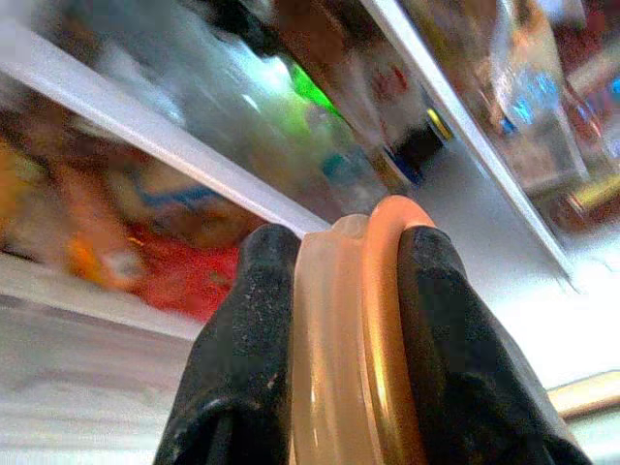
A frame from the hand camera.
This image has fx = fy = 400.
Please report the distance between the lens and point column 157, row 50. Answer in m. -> 0.352
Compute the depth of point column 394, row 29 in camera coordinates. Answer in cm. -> 20.1
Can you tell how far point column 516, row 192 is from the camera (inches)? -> 13.3
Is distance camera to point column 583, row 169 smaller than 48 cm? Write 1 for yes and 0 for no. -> 1
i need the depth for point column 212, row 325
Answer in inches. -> 2.6
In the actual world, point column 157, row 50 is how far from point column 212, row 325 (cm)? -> 36.0
